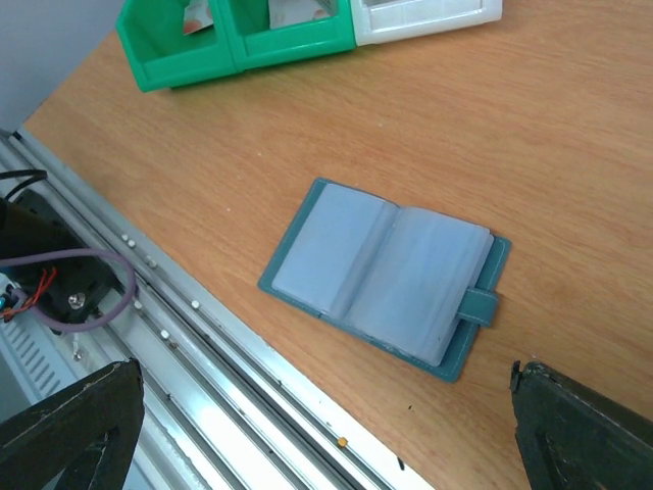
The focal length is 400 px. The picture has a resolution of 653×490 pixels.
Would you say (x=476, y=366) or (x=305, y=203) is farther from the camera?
(x=305, y=203)

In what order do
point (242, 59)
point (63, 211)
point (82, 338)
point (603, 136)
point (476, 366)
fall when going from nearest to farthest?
1. point (476, 366)
2. point (603, 136)
3. point (82, 338)
4. point (242, 59)
5. point (63, 211)

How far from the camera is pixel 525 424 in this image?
8.7 centimetres

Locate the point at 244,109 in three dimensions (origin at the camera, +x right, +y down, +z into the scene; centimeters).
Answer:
(-8.0, -13.4, 40.7)

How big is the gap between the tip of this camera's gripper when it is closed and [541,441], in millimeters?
47

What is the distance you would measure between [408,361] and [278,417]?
0.324 ft

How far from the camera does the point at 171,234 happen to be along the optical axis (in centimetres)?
37.0

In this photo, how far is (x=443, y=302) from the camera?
9.82 inches

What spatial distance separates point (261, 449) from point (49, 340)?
9.12 inches

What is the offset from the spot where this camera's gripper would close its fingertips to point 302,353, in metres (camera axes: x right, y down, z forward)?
(-0.016, 0.046, 0.191)

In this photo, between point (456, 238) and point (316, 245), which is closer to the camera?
point (456, 238)

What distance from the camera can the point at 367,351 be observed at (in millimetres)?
272

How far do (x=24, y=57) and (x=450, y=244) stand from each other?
25.30 inches

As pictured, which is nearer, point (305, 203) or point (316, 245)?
point (316, 245)

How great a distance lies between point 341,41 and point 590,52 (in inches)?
7.89

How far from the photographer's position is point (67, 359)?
1.129 ft

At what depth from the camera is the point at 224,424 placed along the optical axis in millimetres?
284

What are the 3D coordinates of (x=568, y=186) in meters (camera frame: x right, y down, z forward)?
(0.169, -0.038, 0.273)

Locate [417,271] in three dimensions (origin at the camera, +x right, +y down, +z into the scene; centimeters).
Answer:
(6.2, 1.9, 26.4)

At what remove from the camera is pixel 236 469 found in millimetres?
269

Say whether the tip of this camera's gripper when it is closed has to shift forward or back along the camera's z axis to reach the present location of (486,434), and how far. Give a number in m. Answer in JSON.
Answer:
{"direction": "forward", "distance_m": 0.136}

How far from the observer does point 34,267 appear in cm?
36.9

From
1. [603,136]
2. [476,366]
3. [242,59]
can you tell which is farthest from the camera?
[242,59]

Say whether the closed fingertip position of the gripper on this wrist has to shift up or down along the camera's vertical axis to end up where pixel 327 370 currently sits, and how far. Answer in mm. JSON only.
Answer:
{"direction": "down", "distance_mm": 54}

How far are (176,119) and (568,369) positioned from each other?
1.379 ft

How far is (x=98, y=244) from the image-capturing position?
39.5 cm

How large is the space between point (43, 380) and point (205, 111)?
295 mm
